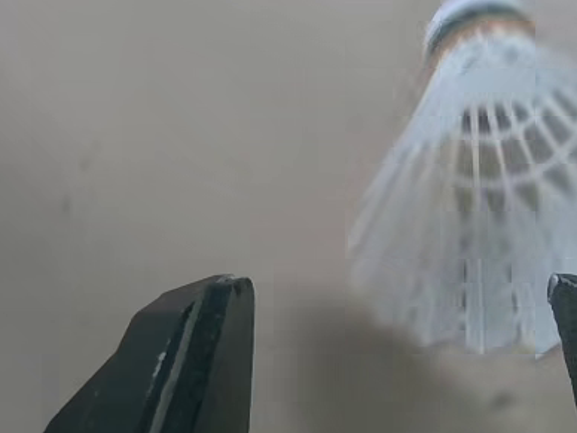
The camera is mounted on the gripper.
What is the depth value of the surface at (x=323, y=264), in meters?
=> About 0.125m.
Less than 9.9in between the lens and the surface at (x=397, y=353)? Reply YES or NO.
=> YES.
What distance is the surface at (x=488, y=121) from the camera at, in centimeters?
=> About 12.5cm.
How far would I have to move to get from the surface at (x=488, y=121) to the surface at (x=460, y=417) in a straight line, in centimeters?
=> About 6.3cm.
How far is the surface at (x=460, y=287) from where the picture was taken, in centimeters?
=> About 12.2cm.
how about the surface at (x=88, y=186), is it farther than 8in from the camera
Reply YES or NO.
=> NO.
